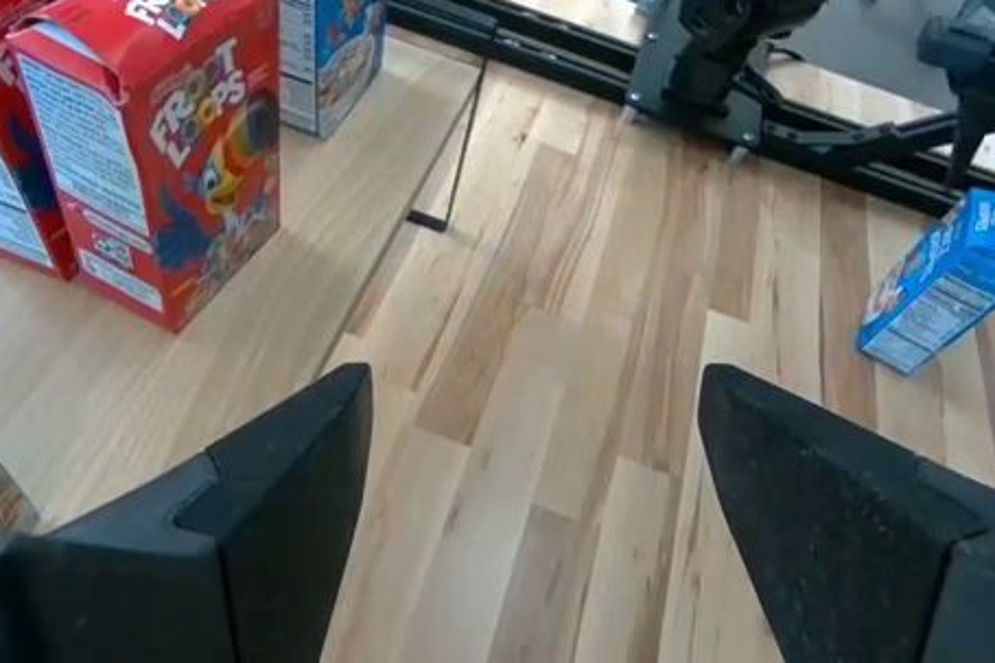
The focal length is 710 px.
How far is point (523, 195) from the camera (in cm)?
57.1
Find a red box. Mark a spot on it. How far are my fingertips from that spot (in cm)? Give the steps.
Where the fingertips would meet: pixel (546, 398), depth ≈ 11.0 cm
Red box: pixel (149, 53), depth ≈ 19.5 cm
Ahead = object depth - fingertip depth = 19.5 - 11.0 = 8.5 cm
Right of the fingertips ≈ -10.2 cm
Down from the fingertips ≈ -8.0 cm
Total distance = √(ahead² + right² + down²) = √(8.5² + (-10.2)² + (-8.0)²) = 15.5 cm
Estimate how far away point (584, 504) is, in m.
0.42
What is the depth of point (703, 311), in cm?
53.3
